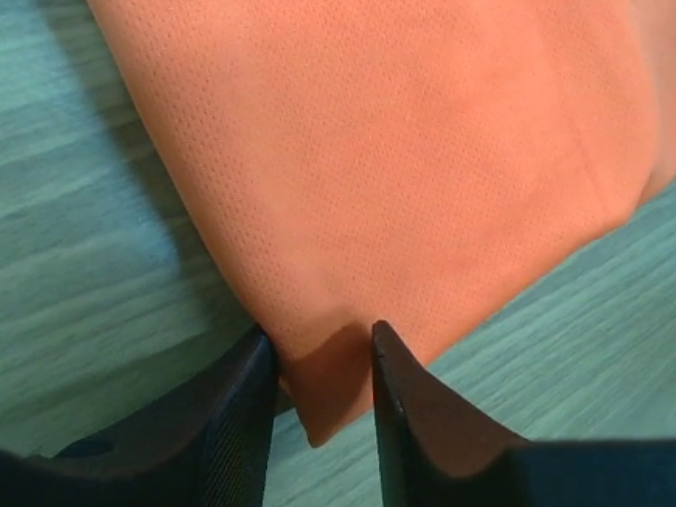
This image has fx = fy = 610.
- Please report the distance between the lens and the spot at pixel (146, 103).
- Seen from the camera, the spot at pixel (146, 103) lies at a depth of 12.4 cm.
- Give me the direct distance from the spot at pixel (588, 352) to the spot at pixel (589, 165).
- A straight line from the spot at pixel (588, 352) to the spot at pixel (589, 165) would be 7.3 cm long.
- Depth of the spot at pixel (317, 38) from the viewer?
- The distance from the camera to the spot at pixel (317, 38) is 14.5 cm.
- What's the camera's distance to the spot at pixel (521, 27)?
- The camera is separated from the spot at pixel (521, 27) by 18.1 cm.
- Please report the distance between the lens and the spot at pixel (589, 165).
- Looking through the camera, the spot at pixel (589, 165) is about 20.0 cm away.
